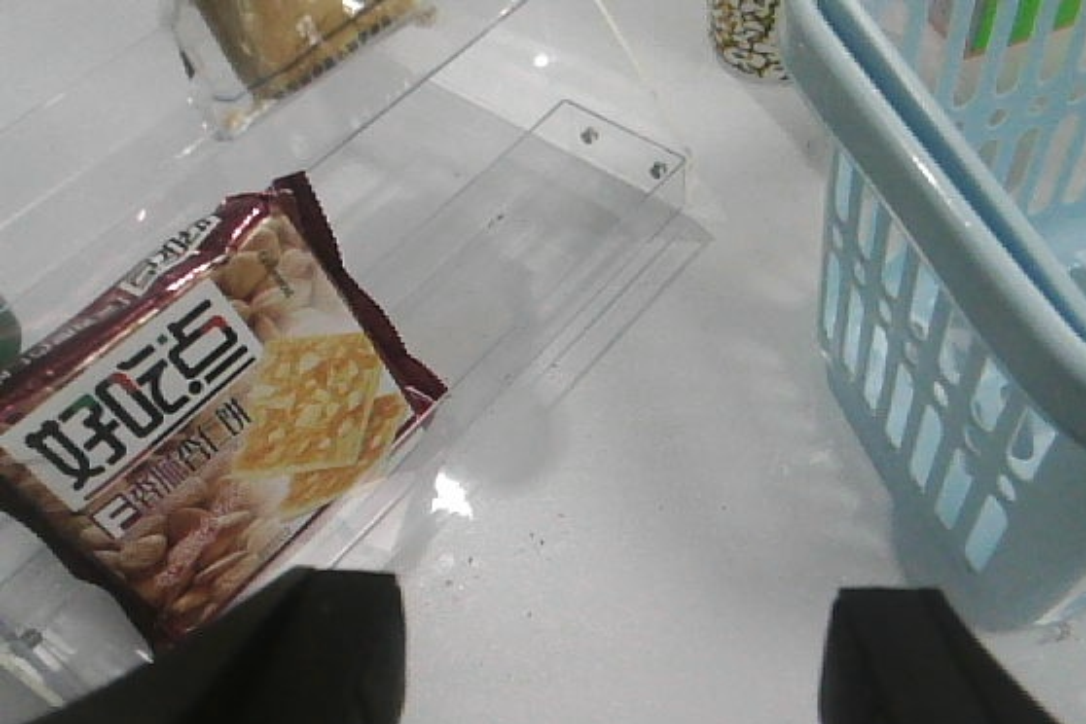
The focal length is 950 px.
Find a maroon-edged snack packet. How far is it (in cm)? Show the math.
Position in the image: (236, 384)
Endpoints: (45, 542), (365, 293)
Apparent size = sqrt((365 - 45)^2 + (542 - 293)^2) = 405 px
Real size: about 13.6 cm
Depth = focal length * real size / apparent size = 950 * 13.6 / 405 = 31.9 cm
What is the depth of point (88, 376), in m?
0.297
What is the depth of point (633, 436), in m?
0.423
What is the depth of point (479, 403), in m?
0.435
